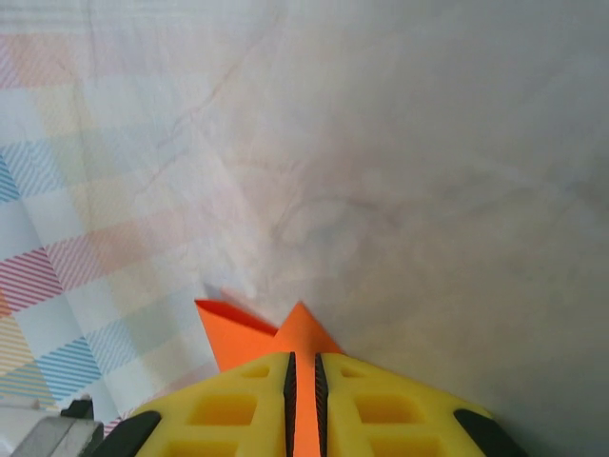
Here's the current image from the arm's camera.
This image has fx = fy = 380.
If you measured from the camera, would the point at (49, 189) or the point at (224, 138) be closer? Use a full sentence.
Between the point at (49, 189) and the point at (224, 138), the lens is nearest to the point at (224, 138).
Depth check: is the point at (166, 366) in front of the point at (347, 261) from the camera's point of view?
No
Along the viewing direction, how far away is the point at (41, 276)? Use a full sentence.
The z-distance from the camera to the point at (41, 276) is 61.8 cm.
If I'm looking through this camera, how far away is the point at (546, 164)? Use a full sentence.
Seen from the camera, the point at (546, 164) lies at a depth of 4.4 cm.
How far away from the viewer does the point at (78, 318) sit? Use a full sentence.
The point at (78, 318) sits 57.8 cm from the camera.
